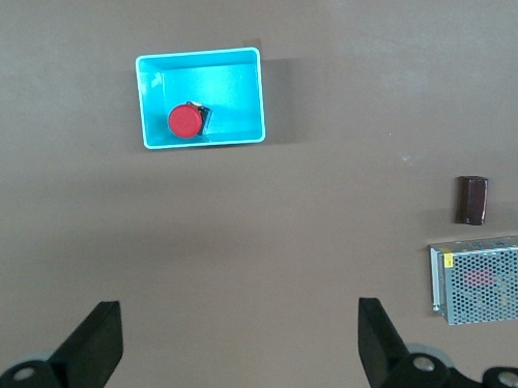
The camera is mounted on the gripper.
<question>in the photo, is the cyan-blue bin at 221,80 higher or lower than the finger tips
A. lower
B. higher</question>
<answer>B.</answer>
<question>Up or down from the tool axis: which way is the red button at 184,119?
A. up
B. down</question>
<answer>A.</answer>
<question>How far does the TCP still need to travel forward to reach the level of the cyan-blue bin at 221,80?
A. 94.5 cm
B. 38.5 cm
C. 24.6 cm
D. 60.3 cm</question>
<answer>B.</answer>
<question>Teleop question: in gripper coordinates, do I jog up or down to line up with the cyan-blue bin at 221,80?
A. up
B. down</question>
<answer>A.</answer>
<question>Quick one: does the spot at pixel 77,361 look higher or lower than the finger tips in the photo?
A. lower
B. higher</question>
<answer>A.</answer>
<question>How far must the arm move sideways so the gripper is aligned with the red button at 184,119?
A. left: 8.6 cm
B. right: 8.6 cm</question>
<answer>A.</answer>
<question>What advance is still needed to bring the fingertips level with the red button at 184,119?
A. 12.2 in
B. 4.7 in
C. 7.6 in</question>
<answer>A.</answer>
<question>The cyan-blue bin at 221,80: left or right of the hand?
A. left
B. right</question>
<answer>A.</answer>
